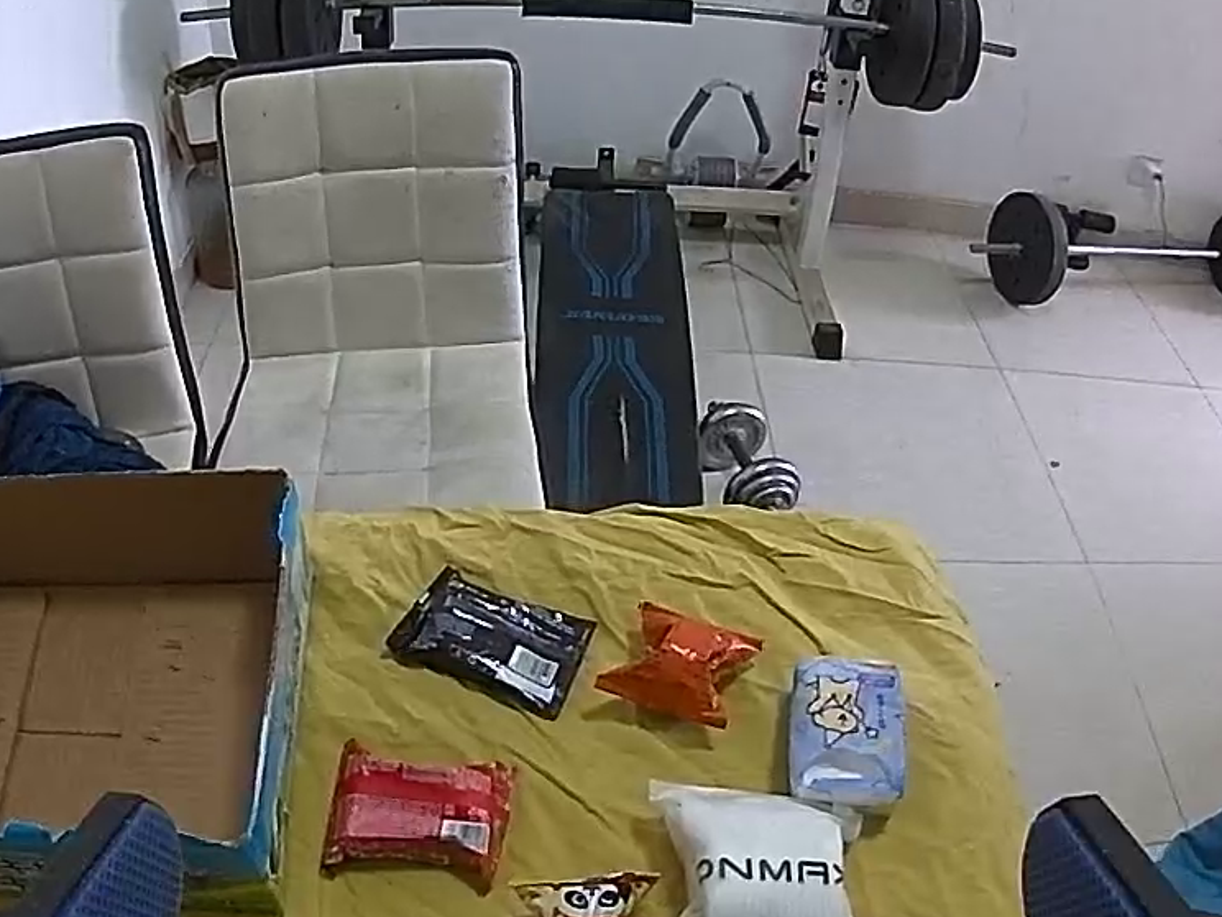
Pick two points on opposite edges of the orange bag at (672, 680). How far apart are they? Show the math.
Physical size: about 6.4 cm
Edge pixels: (661, 714), (693, 619)
Size in the image = sqrt((693 - 661)^2 + (714 - 619)^2) = 100 px
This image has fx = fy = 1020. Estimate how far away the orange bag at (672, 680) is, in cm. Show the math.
Distance = focal length * physical size / size in the image = 1020 * 6.4 / 100 = 65.3 cm
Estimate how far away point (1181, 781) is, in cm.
143.3
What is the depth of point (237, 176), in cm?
120.7
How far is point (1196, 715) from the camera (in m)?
1.522
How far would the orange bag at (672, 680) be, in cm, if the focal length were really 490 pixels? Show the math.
Distance = focal length * physical size / size in the image = 490 * 6.4 / 100 = 31.4 cm
